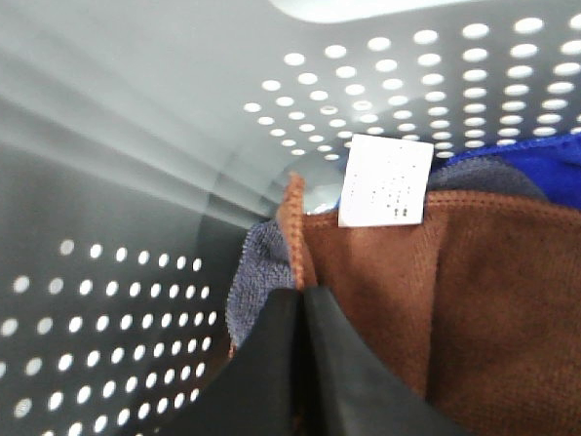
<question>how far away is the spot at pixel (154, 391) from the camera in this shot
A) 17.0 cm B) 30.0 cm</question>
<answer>A) 17.0 cm</answer>
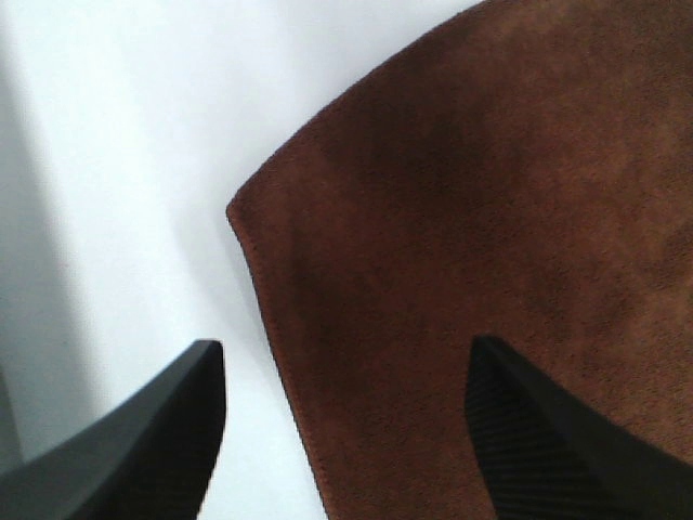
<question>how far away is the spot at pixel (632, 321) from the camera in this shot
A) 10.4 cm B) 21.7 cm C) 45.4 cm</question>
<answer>B) 21.7 cm</answer>
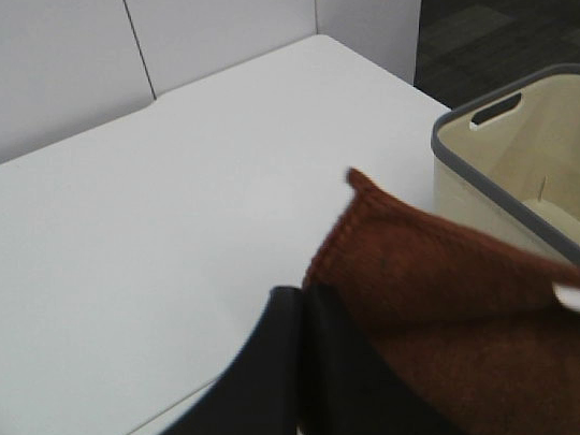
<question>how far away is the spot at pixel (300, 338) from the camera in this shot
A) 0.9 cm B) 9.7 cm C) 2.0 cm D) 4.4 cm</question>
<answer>B) 9.7 cm</answer>
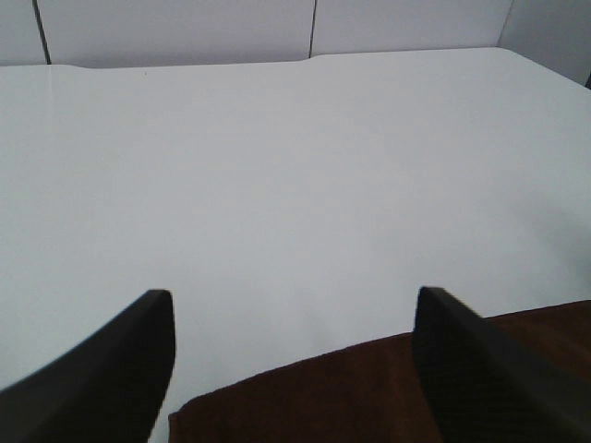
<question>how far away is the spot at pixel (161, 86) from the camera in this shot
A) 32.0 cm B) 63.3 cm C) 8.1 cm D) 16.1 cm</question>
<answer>B) 63.3 cm</answer>
